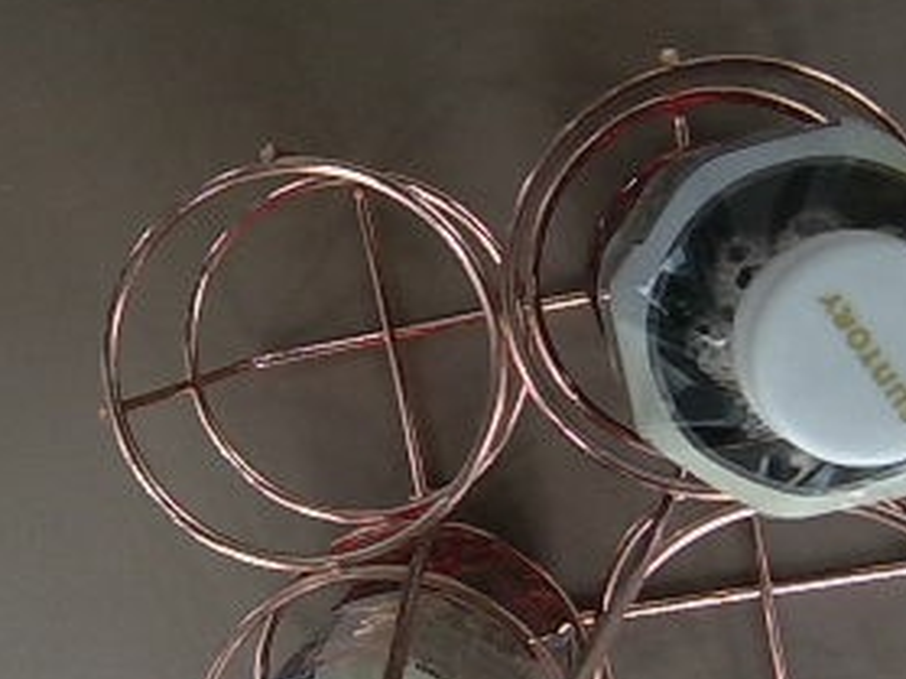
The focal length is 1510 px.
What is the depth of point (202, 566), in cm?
44.8
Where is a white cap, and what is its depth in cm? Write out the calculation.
Pixel: (858, 336)
Endpoints: (860, 232), (860, 466)
Span in the image = 466 - 232 = 234 px
Real span ≈ 3.0 cm
Distance = focal length * real span / span in the image = 1510 * 3.0 / 234 = 19.4 cm
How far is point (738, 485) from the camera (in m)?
0.23
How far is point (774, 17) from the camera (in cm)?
39.5
